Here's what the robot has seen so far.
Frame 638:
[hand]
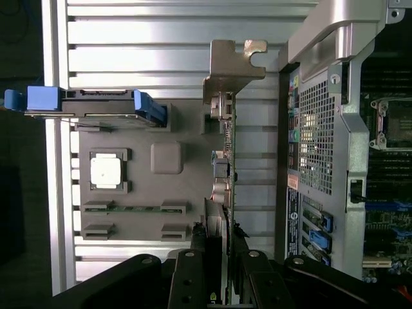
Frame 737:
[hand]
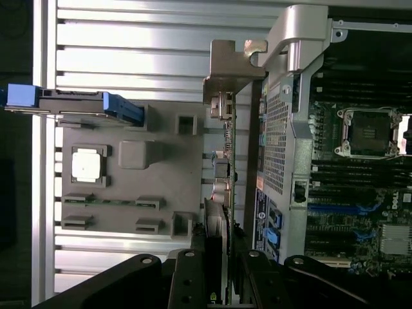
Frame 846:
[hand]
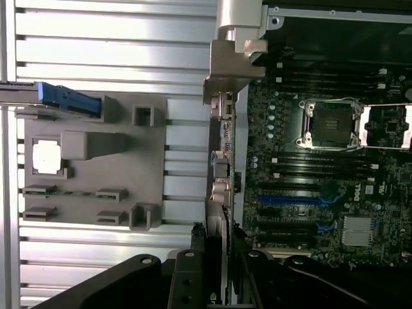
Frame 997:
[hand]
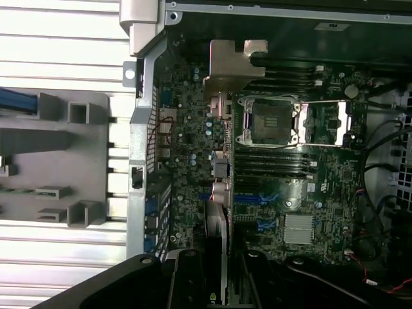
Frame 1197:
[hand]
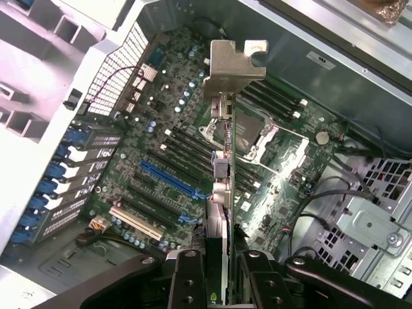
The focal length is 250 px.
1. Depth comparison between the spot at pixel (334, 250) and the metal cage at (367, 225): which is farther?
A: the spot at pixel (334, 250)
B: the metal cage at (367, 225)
A
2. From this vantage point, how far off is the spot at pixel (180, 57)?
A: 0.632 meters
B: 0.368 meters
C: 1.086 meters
B
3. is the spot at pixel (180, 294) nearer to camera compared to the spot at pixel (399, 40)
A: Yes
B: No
A
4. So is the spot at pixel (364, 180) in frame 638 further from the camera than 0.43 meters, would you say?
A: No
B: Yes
A
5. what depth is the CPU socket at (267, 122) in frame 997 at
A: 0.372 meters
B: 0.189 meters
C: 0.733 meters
A
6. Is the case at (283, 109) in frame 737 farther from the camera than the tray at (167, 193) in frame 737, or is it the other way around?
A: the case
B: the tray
B
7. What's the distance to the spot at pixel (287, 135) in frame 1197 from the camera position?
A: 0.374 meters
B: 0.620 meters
A
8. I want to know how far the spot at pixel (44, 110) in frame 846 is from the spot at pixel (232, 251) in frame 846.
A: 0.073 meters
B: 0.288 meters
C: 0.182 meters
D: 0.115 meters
B
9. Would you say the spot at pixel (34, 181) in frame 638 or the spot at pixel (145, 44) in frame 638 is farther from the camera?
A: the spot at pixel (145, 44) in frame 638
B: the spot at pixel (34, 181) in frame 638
B
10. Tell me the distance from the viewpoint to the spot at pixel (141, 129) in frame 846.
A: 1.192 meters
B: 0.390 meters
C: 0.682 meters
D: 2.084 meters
B
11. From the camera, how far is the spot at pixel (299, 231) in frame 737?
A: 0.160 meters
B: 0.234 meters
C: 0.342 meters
B
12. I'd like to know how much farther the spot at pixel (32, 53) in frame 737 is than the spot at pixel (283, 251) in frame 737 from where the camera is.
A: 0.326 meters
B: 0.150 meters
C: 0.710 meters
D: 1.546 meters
B
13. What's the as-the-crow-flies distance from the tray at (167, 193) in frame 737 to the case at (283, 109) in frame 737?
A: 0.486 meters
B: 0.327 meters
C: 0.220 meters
C
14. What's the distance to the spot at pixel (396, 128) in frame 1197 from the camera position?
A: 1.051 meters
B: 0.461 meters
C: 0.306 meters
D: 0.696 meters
C
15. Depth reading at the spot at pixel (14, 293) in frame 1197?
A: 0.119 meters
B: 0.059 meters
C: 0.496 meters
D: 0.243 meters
D
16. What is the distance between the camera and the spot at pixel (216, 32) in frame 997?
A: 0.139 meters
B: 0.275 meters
B
